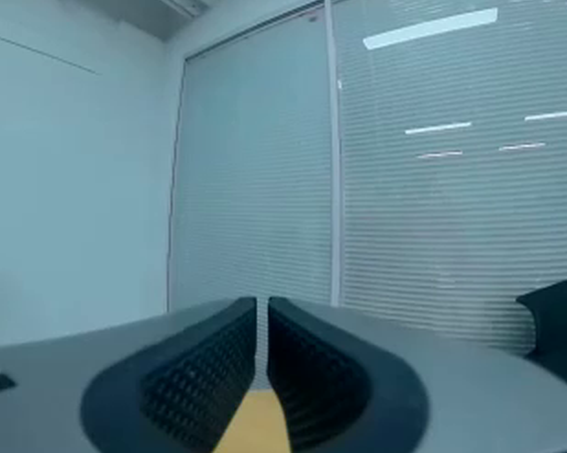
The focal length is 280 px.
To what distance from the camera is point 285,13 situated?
1.174 meters

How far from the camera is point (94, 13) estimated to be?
1.217m

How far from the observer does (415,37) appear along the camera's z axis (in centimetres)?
89.3

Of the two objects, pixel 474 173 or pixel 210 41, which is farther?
pixel 210 41

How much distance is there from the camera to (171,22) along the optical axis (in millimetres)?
1685

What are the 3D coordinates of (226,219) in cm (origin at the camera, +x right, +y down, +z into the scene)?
(-29.7, -3.3, 143.9)

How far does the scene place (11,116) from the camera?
979mm

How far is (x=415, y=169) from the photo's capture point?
96.1cm

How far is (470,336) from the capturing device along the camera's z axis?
2.924 ft

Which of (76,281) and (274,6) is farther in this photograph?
(76,281)

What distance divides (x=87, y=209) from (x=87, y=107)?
62.6 centimetres

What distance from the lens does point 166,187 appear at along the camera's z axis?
1.683 m

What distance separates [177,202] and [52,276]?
84.6cm

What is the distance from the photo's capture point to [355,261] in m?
1.103

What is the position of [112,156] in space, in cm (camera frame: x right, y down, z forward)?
(-105.8, -39.4, 148.3)

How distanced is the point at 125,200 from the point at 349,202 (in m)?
1.342

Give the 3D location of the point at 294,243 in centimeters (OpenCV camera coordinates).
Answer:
(4.9, 7.4, 123.9)

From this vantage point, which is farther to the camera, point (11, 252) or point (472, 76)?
point (11, 252)

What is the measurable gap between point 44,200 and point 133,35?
1.291 m

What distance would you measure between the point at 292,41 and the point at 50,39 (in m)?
1.454

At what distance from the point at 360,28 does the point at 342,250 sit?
97.2 cm
